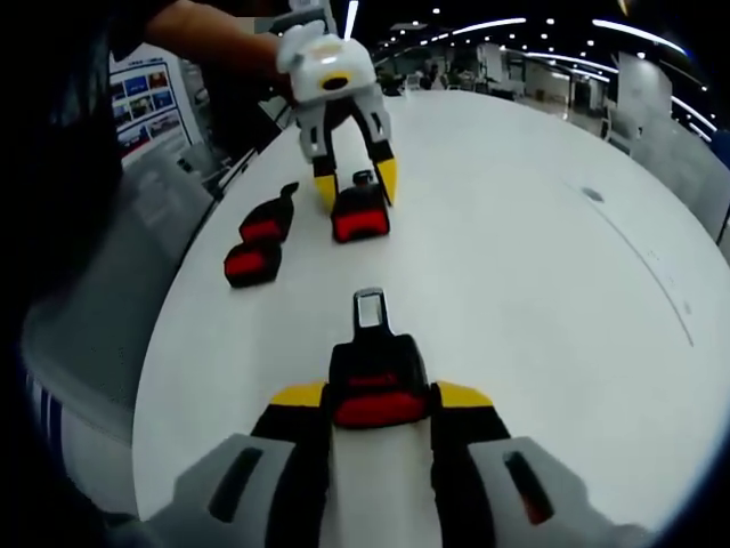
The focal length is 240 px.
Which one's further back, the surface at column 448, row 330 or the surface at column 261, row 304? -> The surface at column 261, row 304 is the more distant one.
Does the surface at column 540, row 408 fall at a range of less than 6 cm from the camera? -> no
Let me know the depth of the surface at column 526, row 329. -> Somewhere near 13.6 cm.
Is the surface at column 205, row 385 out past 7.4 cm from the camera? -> yes
